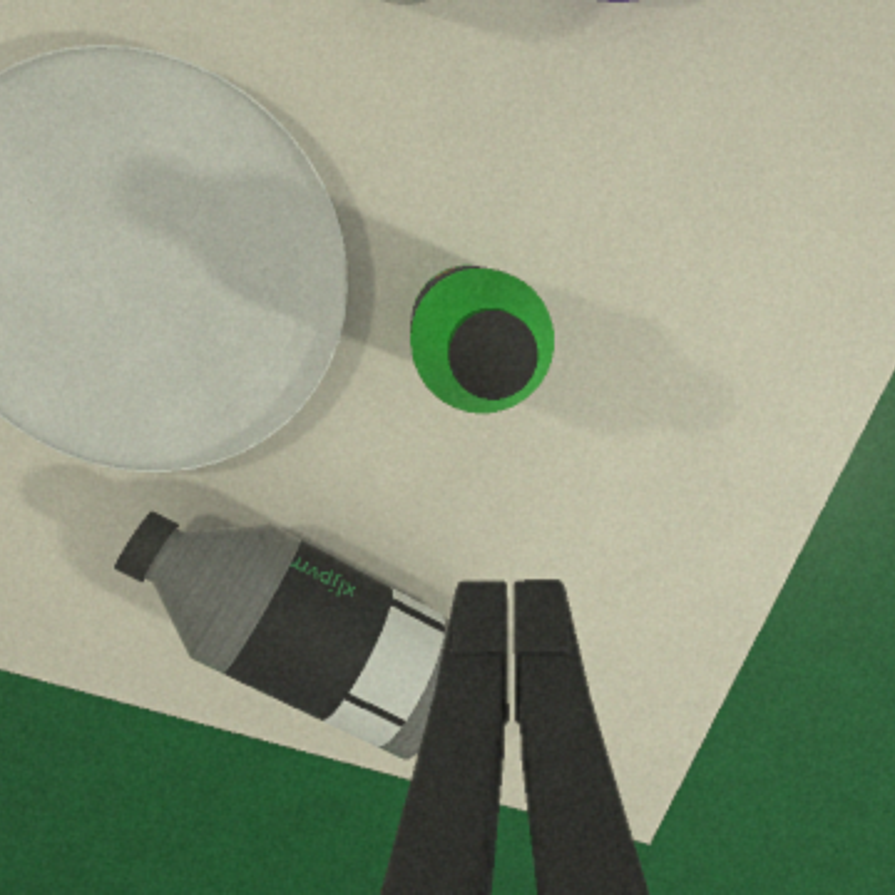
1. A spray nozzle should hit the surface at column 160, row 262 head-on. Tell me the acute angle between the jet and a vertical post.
0°
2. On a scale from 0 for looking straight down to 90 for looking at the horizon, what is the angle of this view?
15°
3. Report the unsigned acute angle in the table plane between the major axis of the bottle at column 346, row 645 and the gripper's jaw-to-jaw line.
34°
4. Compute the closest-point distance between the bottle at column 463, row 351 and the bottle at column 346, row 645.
10.0 cm
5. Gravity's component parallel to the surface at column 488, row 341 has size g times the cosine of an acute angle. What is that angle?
90°
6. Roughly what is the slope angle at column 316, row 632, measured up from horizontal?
27°
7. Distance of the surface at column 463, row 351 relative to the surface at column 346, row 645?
15.6 cm
